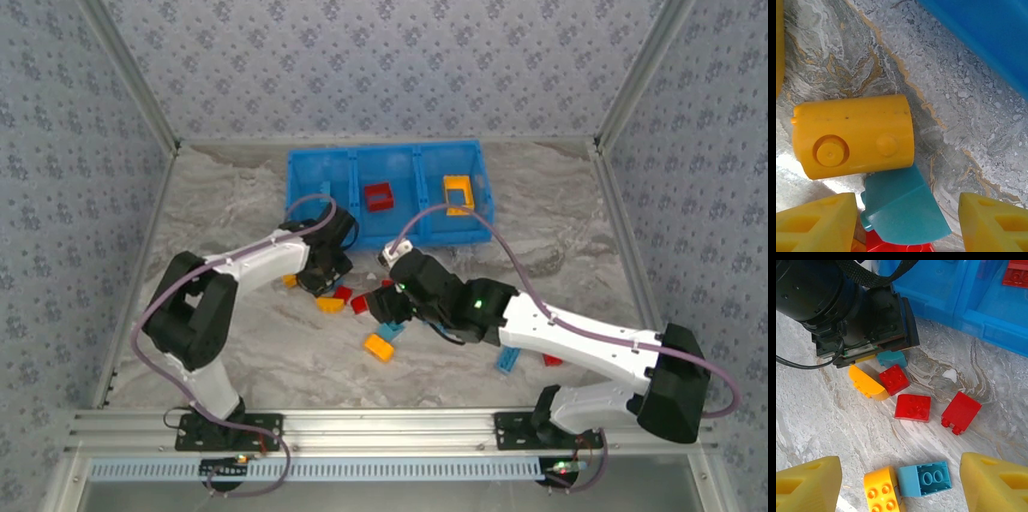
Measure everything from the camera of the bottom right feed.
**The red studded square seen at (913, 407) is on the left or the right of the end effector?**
Right.

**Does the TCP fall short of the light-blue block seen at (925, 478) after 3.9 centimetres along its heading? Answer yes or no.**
Yes.

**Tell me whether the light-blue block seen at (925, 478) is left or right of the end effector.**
The answer is right.

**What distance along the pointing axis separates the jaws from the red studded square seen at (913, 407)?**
16.0 centimetres along the approach axis.

